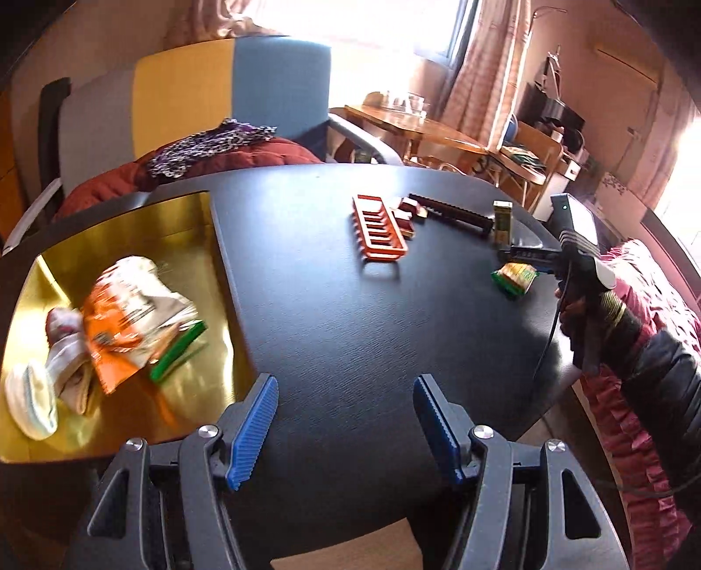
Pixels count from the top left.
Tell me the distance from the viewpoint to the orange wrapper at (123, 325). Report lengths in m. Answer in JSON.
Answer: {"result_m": 0.127}
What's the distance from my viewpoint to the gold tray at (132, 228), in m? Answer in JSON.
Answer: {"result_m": 0.251}
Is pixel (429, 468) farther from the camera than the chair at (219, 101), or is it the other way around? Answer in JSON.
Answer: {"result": "chair at (219, 101)"}
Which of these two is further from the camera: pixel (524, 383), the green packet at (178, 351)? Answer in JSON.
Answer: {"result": "pixel (524, 383)"}
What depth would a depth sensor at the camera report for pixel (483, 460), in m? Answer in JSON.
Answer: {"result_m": 0.062}
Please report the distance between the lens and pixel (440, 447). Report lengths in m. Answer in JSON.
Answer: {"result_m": 0.078}
